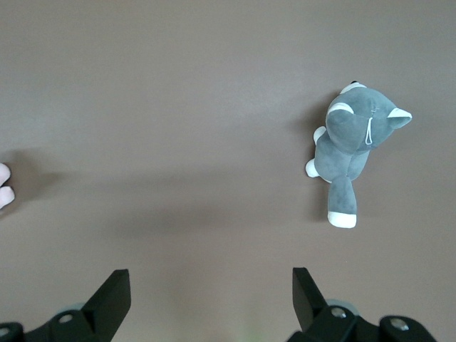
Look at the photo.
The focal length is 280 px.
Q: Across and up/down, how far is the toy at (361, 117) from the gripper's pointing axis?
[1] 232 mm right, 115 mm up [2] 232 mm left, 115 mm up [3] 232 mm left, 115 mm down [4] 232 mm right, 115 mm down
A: [1]
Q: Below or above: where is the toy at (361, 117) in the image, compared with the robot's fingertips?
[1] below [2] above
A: [2]
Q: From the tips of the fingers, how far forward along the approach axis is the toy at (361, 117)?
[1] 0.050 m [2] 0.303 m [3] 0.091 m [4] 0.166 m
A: [2]
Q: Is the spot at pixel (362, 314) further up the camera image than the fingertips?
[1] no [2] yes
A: [1]
